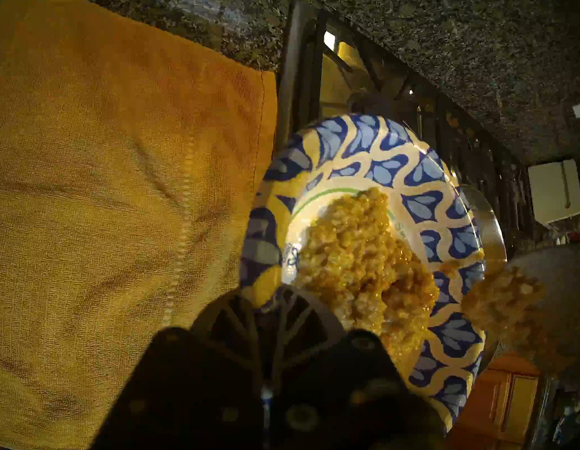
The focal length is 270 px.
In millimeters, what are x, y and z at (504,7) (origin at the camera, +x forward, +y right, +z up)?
(347, 369, 356)

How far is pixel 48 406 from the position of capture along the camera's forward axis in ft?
0.543

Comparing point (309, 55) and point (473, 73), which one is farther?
point (473, 73)

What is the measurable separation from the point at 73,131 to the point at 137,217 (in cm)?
9.4

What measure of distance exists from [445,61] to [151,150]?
589 millimetres

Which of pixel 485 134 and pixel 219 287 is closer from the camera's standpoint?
pixel 219 287

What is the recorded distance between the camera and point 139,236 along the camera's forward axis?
0.222 meters

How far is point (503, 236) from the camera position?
2.076ft

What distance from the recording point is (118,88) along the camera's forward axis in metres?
0.221

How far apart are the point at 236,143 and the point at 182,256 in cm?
13.0

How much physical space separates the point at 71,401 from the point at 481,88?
0.866m

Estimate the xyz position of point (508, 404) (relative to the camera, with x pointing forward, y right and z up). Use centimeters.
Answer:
(119.6, 116.1, -94.6)

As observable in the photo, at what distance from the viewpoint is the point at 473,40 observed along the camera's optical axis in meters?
0.440

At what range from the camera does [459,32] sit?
1.406ft

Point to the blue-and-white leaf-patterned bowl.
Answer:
(389, 157)

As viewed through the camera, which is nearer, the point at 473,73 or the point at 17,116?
the point at 17,116

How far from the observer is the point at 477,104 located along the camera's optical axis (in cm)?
62.8

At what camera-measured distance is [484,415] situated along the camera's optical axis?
1259mm
